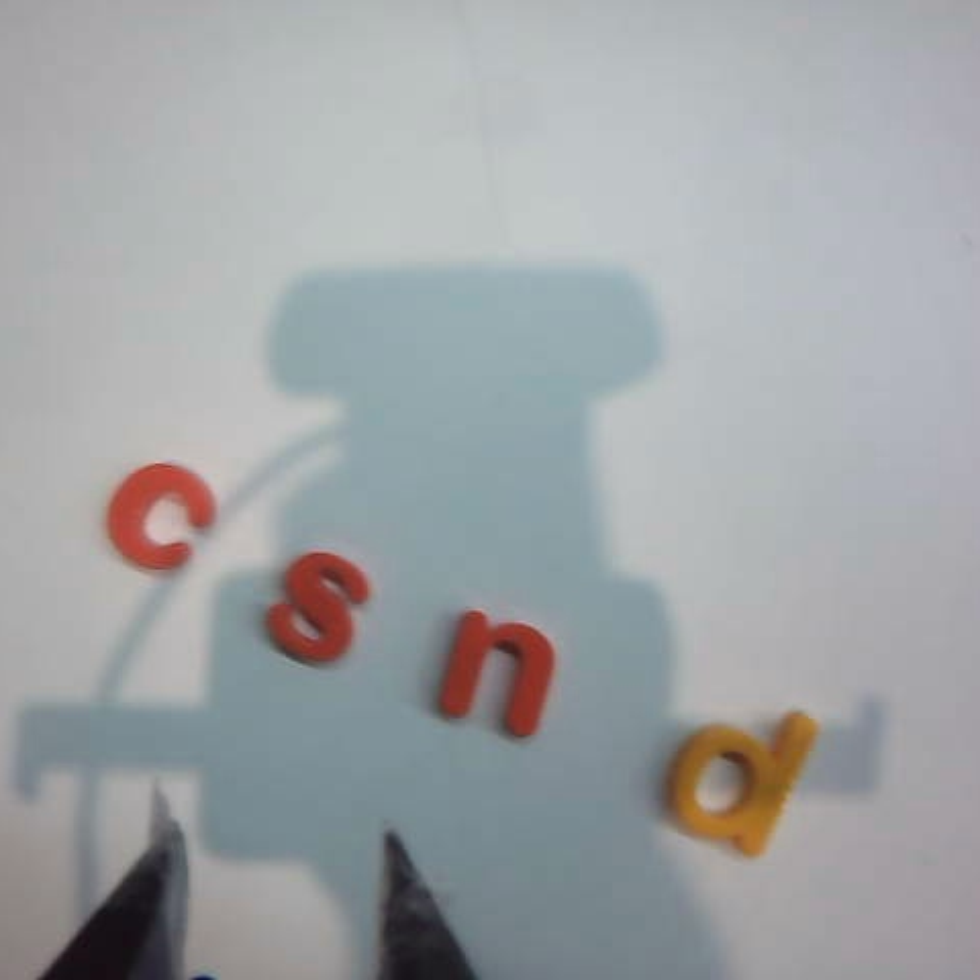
| the yellow letter @ [742, 780] sideways correction (inches; positive means right) | 3 |
| the yellow letter @ [742, 780] forward separation from the fingertips along the approach axis (inches) | 3 |
